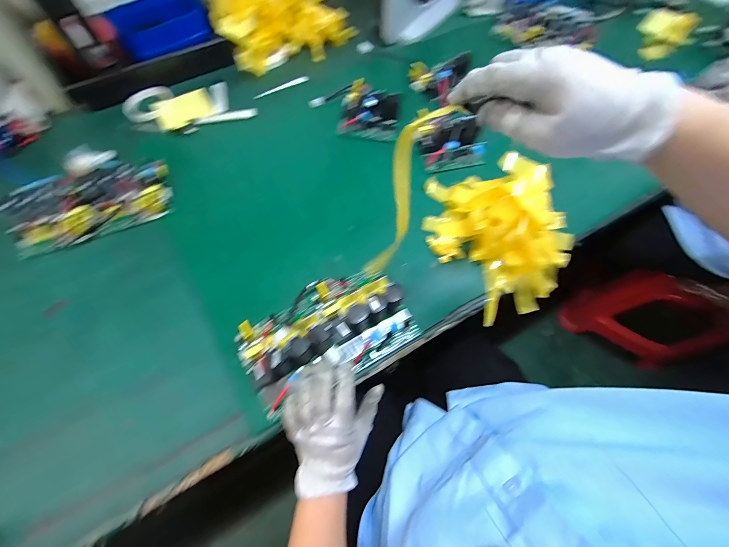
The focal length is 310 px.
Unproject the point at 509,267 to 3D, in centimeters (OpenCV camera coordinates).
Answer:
(23.6, -1.0, 50.1)

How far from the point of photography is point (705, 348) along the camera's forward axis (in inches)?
36.99

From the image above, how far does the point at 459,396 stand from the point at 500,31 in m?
0.95

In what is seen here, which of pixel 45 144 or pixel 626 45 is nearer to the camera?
pixel 45 144

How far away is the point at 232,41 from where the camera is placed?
69.4cm

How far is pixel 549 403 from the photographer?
28.8 cm

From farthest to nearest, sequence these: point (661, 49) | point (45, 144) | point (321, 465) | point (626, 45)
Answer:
point (626, 45) > point (661, 49) > point (45, 144) > point (321, 465)

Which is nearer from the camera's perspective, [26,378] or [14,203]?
[26,378]

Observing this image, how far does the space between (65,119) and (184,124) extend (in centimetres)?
22.5

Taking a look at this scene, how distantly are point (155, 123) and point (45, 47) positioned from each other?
24.8cm

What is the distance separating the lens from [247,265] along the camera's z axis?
740 mm

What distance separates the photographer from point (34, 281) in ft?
1.64

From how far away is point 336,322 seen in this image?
46.1 cm

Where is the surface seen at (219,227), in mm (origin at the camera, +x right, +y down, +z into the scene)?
(-338, -108, 717)

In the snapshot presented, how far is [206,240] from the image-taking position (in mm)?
702

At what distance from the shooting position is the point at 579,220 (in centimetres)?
59.5

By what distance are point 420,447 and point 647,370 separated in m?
1.21

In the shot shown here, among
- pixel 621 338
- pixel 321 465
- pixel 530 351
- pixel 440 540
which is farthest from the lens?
pixel 530 351

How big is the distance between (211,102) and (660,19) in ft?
4.17

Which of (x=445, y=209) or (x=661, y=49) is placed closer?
(x=445, y=209)

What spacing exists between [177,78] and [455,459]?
0.97m

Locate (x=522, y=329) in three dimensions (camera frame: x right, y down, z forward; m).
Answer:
(0.665, 0.234, 1.292)

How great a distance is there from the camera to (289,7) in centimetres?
73.0
